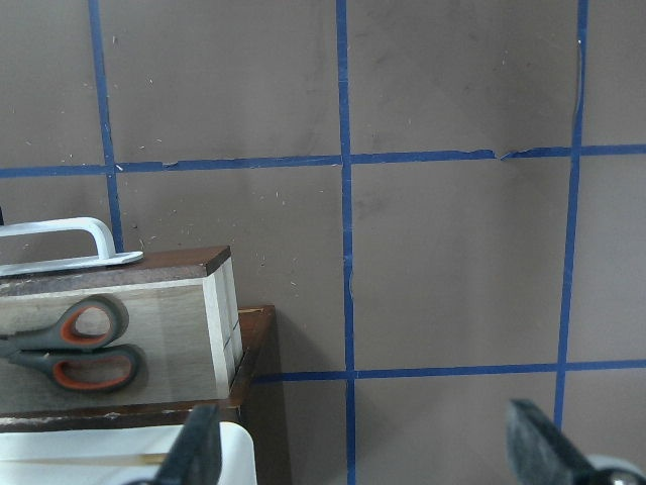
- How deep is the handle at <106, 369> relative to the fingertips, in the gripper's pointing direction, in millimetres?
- 193 mm
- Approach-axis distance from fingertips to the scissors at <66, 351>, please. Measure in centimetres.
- 18.9 cm
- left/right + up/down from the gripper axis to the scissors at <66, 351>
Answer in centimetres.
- left: 21.0 cm, down: 4.4 cm
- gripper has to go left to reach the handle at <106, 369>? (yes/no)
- yes
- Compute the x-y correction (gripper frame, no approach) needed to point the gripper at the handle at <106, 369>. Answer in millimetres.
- left: 182 mm, down: 59 mm
